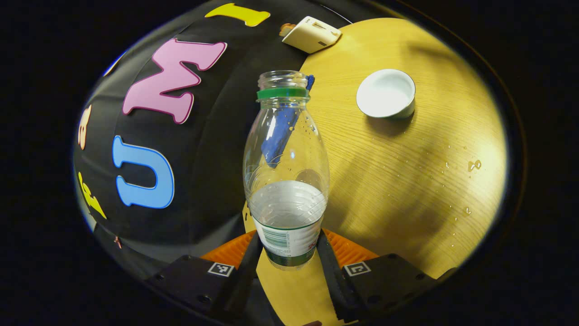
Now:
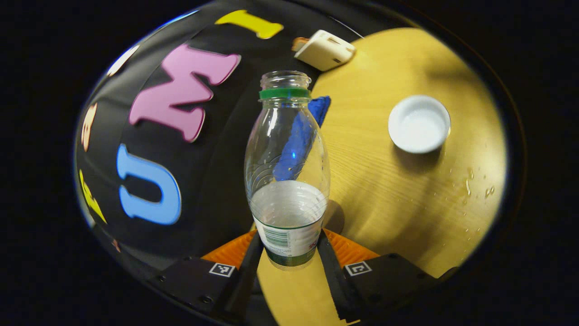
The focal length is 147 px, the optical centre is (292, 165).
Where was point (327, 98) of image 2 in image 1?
[311, 77]
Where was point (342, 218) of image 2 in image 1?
hidden
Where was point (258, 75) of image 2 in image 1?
[245, 58]
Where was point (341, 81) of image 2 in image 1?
[326, 62]
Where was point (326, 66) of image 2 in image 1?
[312, 49]
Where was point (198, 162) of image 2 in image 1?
[189, 144]
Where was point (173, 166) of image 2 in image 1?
[165, 149]
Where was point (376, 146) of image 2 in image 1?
[354, 118]
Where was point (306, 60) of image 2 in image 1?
[292, 44]
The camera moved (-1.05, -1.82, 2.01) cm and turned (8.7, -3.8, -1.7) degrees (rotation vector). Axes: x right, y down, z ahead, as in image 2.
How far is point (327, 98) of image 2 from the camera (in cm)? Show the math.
Match in image 1: (311, 77)
Lens distortion: too large to triangulate
Depth by eye ≈ 38.2 cm
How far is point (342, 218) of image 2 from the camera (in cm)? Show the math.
Match in image 1: hidden, so can't triangulate
Depth by eye ≈ 19.3 cm
